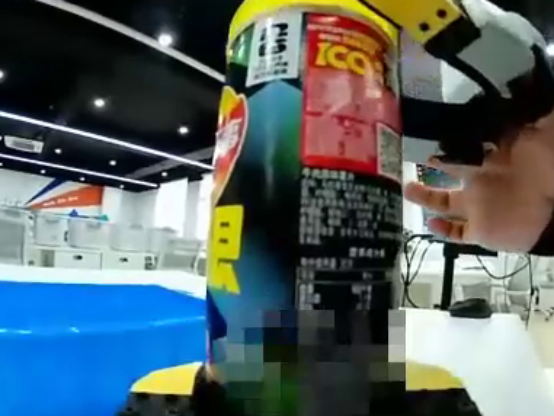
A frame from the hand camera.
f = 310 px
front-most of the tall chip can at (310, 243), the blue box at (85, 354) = The tall chip can.
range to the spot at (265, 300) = 79 millimetres.
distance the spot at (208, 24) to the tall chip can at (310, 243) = 3113 millimetres.
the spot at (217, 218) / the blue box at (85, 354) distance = 124 millimetres.
